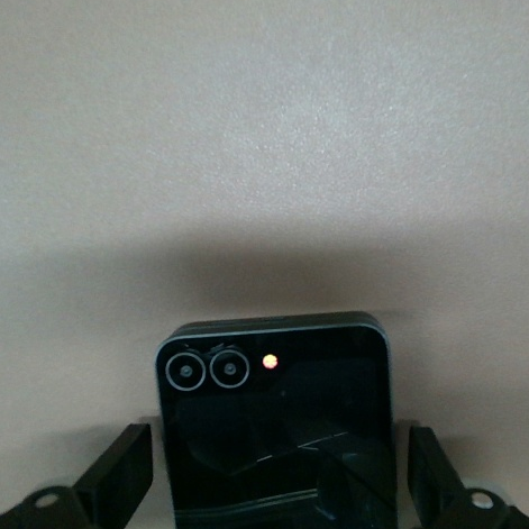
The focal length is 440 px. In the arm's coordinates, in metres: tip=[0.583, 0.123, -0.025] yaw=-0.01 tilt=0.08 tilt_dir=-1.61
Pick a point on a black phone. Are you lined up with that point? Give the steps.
Black phone: at (276, 412)
Going straight down, the gripper lands at: (281, 435)
Offset right in the image ~ 0.002 m
Offset up in the image ~ 0.025 m
Image right, in the arm's axes = (cos(yaw), sin(yaw)) = (cos(-0.01), sin(-0.01)) = (1.000, -0.010)
Image up, in the arm's axes = (-sin(yaw), cos(yaw)) = (0.010, 1.000)
Move = offset right * image right + offset up * image up = 0.002 * (1.000, -0.010) + 0.025 * (0.010, 1.000) = (0.002, 0.025) m
Target = tip + move = (0.583, 0.123) + (0.002, 0.025) = (0.585, 0.148) m
Distance to move = sqrt(0.002**2 + 0.025**2) = 0.025 m
Lined up (within 0.02 m)? 0.025 >= 0.02, so no
